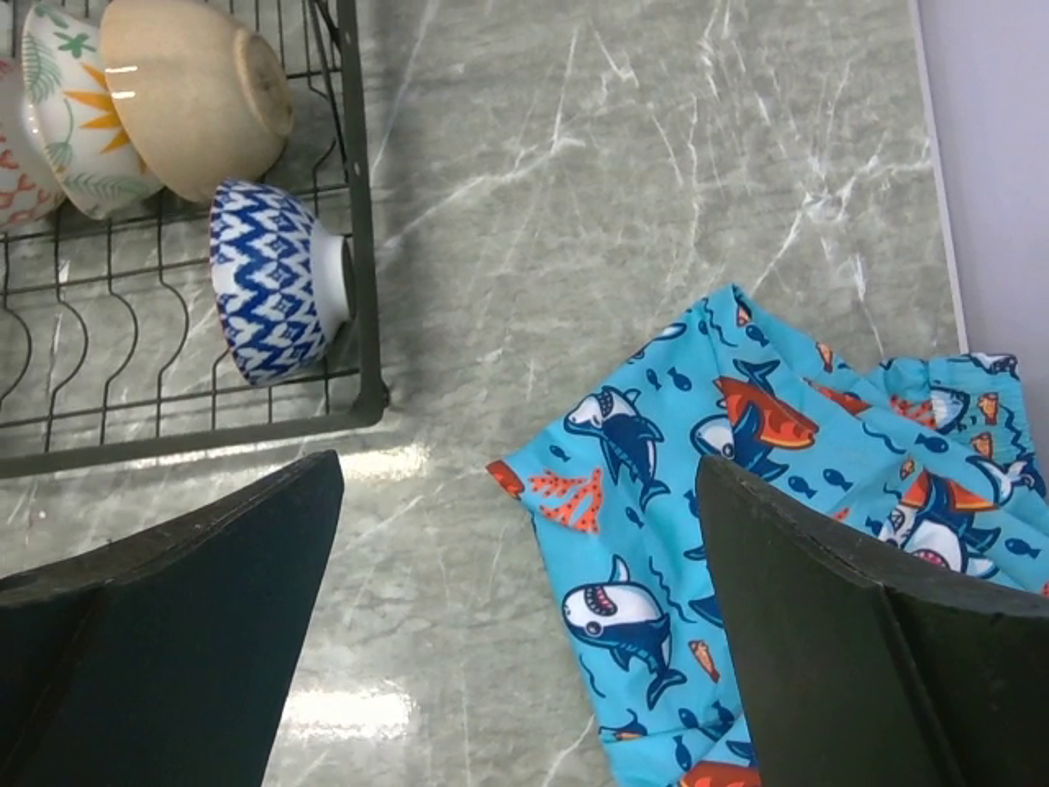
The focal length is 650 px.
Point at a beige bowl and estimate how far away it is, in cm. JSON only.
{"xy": [197, 82], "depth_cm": 34.6}
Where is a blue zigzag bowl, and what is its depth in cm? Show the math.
Pixel: (271, 279)
Edges: (276, 187), (283, 379)
Apparent size = √((283 − 276)² + (379 − 187)²) = 192 px
Real size ≈ 10.2 cm
Depth = focal length × real size / apparent size = 650 × 10.2 / 192 = 34.5 cm
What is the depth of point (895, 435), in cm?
34.2
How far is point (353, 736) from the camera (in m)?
0.374
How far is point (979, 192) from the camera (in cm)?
42.6
